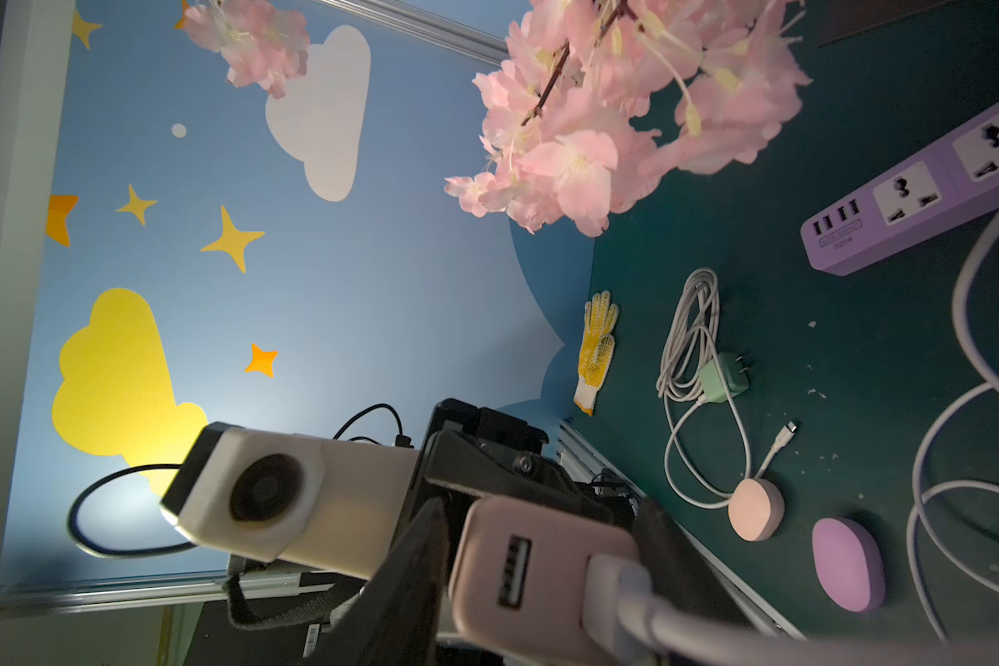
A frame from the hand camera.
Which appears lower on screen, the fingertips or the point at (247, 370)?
the fingertips
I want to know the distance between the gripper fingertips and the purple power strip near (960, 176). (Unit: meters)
0.352
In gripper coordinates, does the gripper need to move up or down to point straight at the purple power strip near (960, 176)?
up
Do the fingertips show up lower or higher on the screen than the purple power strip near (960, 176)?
lower
